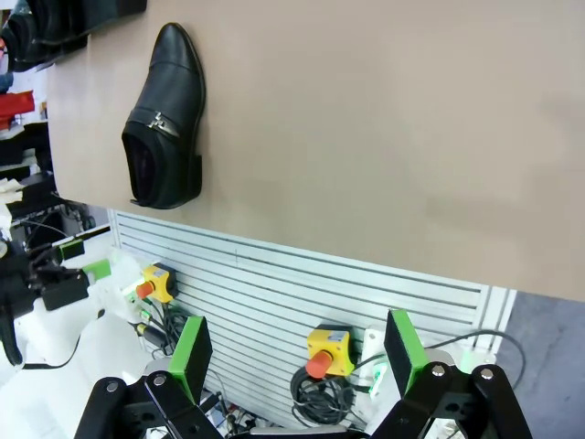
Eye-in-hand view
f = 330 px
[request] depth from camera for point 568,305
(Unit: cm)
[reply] approximately 97.2cm
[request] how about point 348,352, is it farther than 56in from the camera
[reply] no
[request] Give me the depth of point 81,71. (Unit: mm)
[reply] approximately 590mm
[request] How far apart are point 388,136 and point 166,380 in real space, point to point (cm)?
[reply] approximately 31.0cm
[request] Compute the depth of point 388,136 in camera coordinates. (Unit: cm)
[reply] approximately 32.9cm
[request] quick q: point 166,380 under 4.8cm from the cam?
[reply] no
